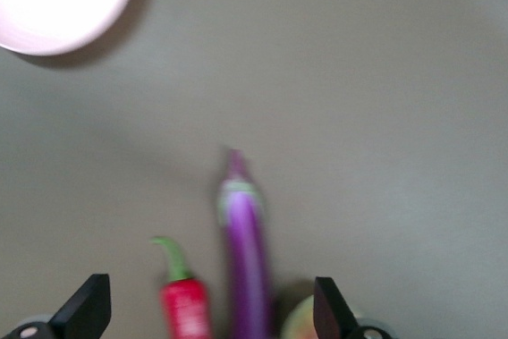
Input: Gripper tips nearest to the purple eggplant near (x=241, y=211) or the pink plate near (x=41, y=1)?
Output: purple eggplant
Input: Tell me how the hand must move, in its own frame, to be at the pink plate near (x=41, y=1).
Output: 7.4 inches to the left / 8.4 inches up / 8.2 inches forward
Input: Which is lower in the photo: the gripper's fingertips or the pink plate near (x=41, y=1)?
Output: the gripper's fingertips
